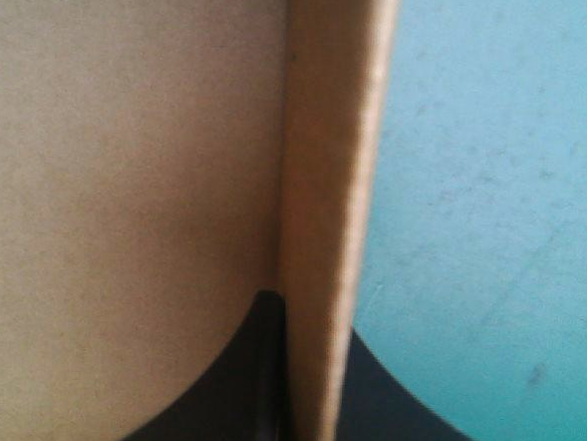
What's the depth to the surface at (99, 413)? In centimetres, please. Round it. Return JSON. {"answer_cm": 17}
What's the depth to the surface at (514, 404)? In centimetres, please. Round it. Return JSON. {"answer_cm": 20}
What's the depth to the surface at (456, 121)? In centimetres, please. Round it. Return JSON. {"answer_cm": 17}
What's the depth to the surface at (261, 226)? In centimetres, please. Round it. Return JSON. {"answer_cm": 16}
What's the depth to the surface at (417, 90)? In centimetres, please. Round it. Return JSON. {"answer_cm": 16}
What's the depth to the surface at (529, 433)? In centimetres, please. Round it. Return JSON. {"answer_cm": 20}
